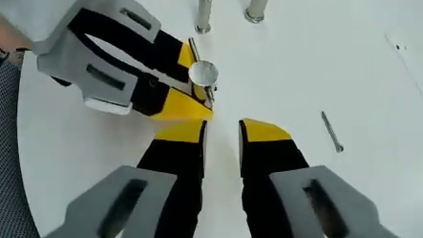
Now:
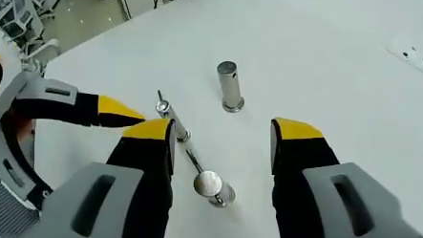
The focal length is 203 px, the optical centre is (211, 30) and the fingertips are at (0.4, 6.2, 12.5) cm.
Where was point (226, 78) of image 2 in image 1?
out of view
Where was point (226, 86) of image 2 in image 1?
out of view
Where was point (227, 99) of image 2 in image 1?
[251, 9]
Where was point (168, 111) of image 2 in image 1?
out of view
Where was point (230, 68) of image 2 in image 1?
out of view
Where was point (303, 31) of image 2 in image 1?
out of view
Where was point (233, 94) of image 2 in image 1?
[259, 5]
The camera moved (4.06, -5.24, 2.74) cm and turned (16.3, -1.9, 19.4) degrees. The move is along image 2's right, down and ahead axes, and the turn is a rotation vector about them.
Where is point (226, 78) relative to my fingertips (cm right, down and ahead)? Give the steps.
Match in image 1: out of view, so can't triangulate
Estimated depth ≈ 19.3 cm
Right of the camera = (x - centre x) × depth / focal length = (226 - 211) × 19.3 / 203 = 1.4 cm
Down from the camera = (y - centre y) × depth / focal length = (78 - 30) × 19.3 / 203 = 4.6 cm
Offset = (right, down, depth) - fingertips = (1.4, 4.6, 19.3) - (0.4, 6.2, 12.5) = (1.0, -1.6, 6.8) cm
Would closing now pinch that exact spot? no
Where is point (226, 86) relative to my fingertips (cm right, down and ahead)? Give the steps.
Match in image 1: out of view, so can't triangulate
Estimated depth ≈ 20.1 cm
Right of the camera ≈ 1.5 cm
Down from the camera ≈ 5.7 cm
Offset = (right, down, depth) - fingertips = (1.5, 5.7, 20.1) - (0.4, 6.2, 12.5) = (1.1, -0.5, 7.6) cm
Would closing now pinch that exact spot? no
